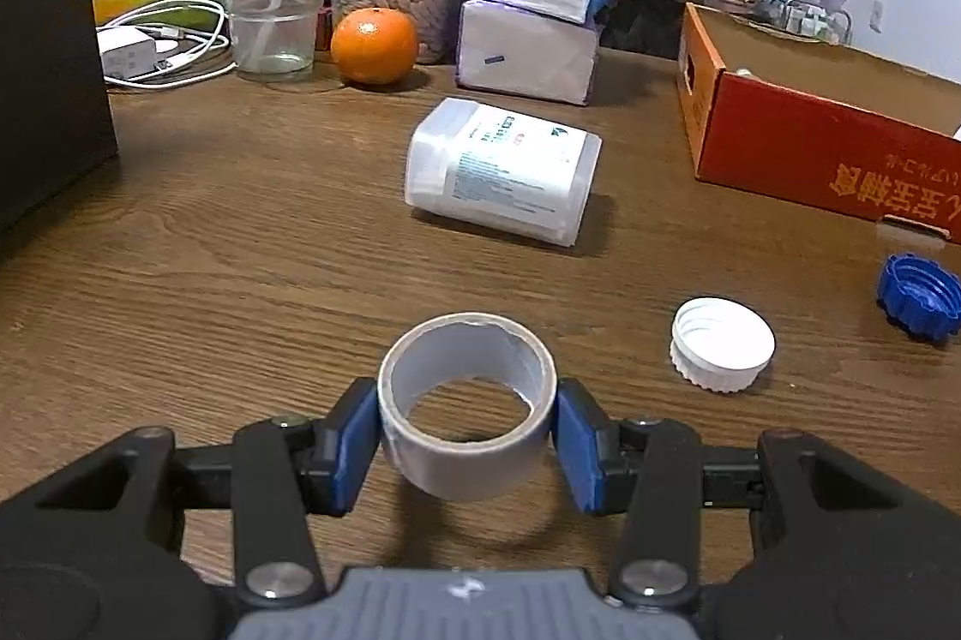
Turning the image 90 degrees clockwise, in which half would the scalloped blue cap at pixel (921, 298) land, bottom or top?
bottom

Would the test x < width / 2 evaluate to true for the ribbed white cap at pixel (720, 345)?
no

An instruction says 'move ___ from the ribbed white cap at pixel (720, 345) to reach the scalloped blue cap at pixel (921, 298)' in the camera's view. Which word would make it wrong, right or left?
left

